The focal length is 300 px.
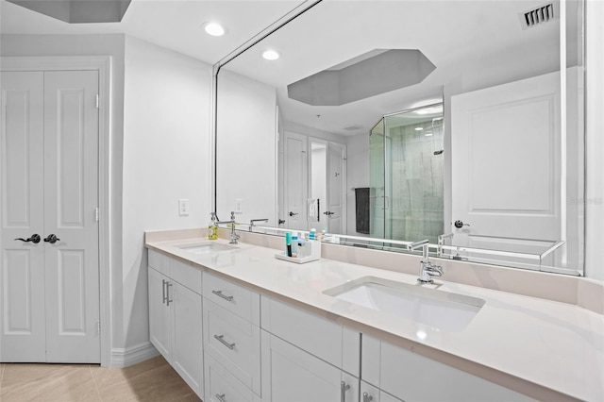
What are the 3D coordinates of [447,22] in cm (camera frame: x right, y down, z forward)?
(61, -75, 124)

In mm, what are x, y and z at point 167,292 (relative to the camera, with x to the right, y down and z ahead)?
(-838, 567, 1845)

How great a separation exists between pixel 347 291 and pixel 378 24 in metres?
1.33

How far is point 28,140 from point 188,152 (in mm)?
1000

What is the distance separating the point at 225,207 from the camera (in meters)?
2.46

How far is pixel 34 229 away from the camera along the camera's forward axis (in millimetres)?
1997

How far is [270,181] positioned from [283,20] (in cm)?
104

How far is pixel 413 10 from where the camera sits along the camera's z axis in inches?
55.2

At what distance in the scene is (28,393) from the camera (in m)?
1.71

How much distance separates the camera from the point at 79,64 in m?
2.01

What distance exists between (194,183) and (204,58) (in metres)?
1.01

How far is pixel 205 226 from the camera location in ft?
8.02

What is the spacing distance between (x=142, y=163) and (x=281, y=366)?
173 centimetres

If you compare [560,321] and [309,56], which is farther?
[309,56]

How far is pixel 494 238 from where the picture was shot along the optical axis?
1.07m

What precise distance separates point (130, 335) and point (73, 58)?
6.36 feet

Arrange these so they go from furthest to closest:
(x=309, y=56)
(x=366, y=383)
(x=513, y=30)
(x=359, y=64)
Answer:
(x=309, y=56), (x=359, y=64), (x=513, y=30), (x=366, y=383)

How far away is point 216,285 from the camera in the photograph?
1.38 metres

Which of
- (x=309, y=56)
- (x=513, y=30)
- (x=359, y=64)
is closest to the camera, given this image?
(x=513, y=30)

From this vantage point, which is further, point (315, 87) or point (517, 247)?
point (315, 87)

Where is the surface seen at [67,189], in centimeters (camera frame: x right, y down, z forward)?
(-160, -8, 202)

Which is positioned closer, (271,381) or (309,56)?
(271,381)

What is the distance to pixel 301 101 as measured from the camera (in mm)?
1829
